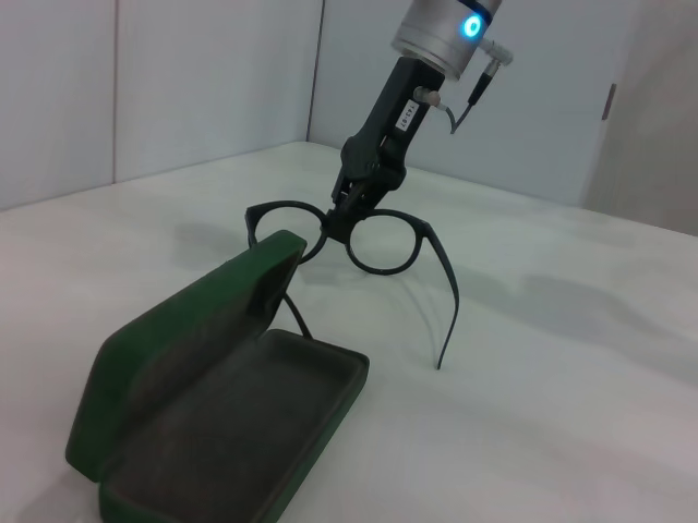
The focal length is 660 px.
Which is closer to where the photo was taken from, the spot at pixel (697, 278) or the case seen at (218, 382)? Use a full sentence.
From the camera's viewpoint, the closer of the spot at pixel (697, 278) and the case seen at (218, 382) is the case seen at (218, 382).
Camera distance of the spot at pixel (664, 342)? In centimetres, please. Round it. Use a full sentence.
Seen from the camera, the spot at pixel (664, 342) lies at a depth of 50cm.
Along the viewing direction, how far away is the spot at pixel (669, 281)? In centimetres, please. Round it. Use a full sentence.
The spot at pixel (669, 281) has a depth from the camera of 63cm.
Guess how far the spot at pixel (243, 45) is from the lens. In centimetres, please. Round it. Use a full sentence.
Along the camera's viewing axis, the spot at pixel (243, 45) is 76cm out.
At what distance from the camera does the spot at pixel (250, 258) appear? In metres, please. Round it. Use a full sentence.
The distance between the lens and the spot at pixel (250, 258) is 0.32m.
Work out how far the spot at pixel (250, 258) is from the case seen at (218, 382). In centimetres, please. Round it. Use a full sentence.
The straight-line distance between the spot at pixel (250, 258) and the case seen at (218, 382) is 7cm.
